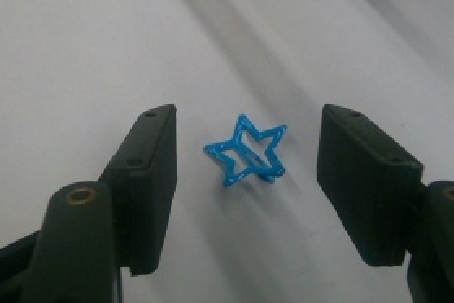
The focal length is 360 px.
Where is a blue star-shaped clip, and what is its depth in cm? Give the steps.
Location: (270, 170)
Opposite edges: (205, 150), (272, 150)
Apparent size = 272 - 205 = 67 px
Physical size ≈ 2.5 cm
Depth = focal length * physical size / apparent size = 360 * 2.5 / 67 = 13.4 cm
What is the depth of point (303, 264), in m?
0.120
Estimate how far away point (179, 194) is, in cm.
12.7
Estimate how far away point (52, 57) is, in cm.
14.5
